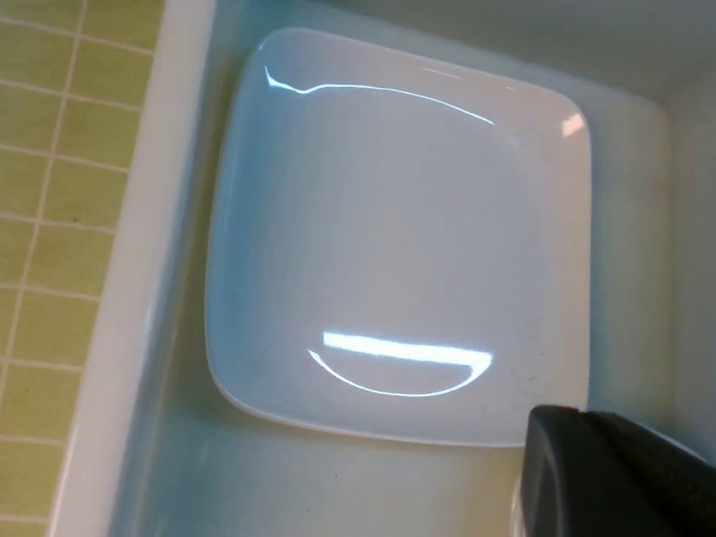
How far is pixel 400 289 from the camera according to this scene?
41.0 centimetres

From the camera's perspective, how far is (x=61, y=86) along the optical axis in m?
0.391

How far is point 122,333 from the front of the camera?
0.770 ft

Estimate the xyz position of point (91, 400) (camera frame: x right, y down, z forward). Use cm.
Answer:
(-9.1, 4.5, 22.5)

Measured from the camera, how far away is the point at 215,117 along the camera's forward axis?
0.382 m

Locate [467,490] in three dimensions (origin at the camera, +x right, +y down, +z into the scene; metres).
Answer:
(0.065, 0.132, 0.402)

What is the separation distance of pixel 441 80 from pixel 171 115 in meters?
0.232

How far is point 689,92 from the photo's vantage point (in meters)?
0.493

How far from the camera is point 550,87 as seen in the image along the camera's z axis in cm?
48.8

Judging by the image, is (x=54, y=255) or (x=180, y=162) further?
(x=54, y=255)

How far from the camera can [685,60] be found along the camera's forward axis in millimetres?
461

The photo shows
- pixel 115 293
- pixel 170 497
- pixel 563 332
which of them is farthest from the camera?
pixel 563 332

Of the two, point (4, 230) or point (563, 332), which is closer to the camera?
point (4, 230)

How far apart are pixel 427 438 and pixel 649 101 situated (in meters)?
0.309

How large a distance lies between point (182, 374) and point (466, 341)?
171 millimetres

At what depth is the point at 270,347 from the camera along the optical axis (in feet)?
1.236

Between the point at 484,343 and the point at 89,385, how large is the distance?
0.257 m

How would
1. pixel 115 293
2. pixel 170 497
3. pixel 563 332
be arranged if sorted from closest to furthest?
pixel 115 293 < pixel 170 497 < pixel 563 332

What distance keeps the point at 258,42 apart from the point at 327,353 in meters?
0.187

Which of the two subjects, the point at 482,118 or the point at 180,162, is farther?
the point at 482,118

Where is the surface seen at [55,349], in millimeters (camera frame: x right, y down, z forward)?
(-163, 44, 358)

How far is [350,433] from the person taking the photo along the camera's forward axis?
0.372 metres

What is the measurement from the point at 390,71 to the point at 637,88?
194 mm
